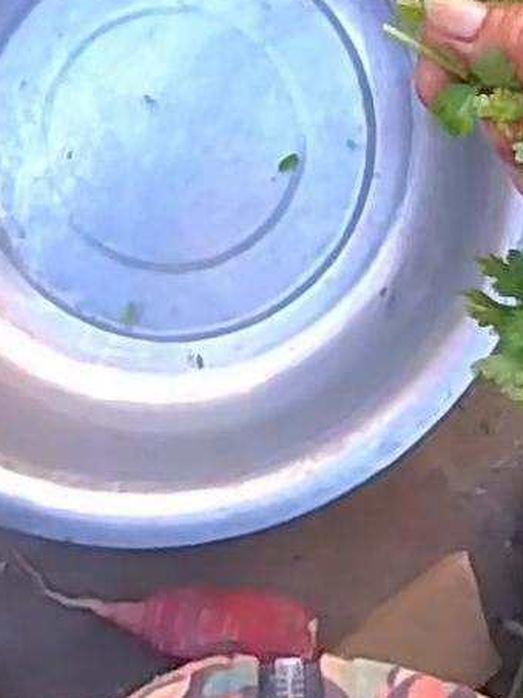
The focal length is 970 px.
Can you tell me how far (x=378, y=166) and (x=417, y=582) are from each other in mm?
207

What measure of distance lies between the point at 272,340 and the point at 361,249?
0.064 metres

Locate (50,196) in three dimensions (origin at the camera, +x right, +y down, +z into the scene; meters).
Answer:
(-0.109, -0.079, 0.500)

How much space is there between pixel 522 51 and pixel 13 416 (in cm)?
31.0

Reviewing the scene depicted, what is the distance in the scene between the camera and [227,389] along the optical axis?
494 mm

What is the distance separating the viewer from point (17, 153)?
0.497 metres

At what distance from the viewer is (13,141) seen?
0.496 m

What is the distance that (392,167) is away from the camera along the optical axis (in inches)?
18.86

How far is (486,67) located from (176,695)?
16.0 cm

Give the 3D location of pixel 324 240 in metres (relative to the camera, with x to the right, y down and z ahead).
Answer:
(0.032, -0.056, 0.493)

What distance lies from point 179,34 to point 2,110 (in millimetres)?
99

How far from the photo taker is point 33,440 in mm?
452

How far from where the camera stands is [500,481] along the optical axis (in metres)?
0.506

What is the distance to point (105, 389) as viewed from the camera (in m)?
0.500

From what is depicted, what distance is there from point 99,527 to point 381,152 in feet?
0.718

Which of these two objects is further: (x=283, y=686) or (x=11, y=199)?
(x=11, y=199)

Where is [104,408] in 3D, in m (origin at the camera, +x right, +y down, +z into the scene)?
(-0.076, 0.026, 0.490)

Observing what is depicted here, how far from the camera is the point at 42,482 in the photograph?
0.426m

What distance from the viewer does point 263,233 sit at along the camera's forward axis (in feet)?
1.632
